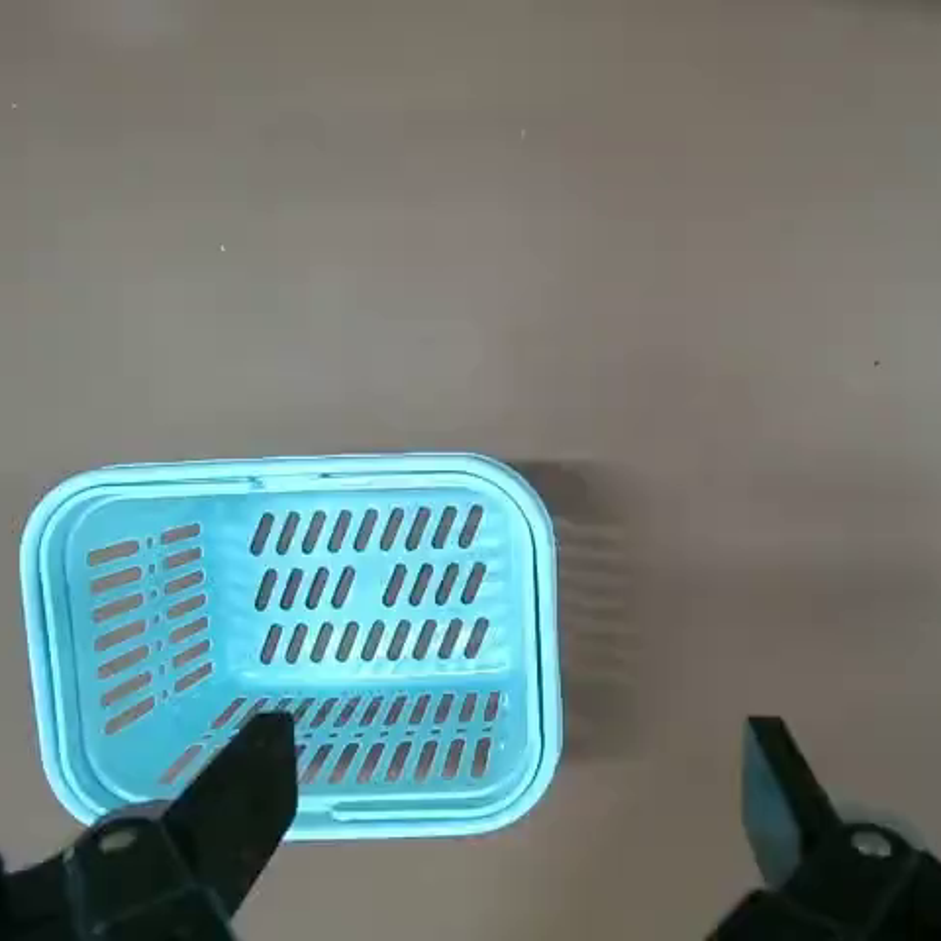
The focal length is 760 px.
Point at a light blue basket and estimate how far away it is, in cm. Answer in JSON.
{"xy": [542, 591], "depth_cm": 45.2}
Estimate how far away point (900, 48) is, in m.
0.588
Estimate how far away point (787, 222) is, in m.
0.602
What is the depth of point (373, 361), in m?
0.619
